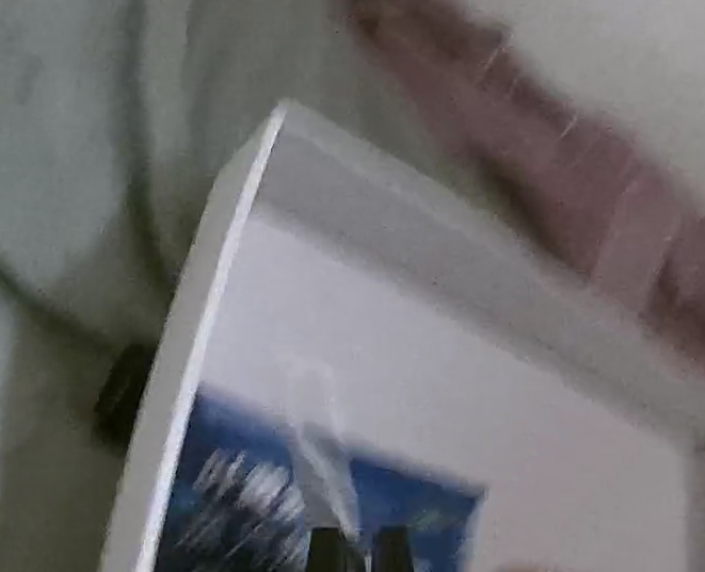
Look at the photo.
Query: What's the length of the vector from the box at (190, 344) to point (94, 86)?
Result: about 10.0 cm
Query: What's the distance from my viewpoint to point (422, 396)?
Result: about 19.3 cm
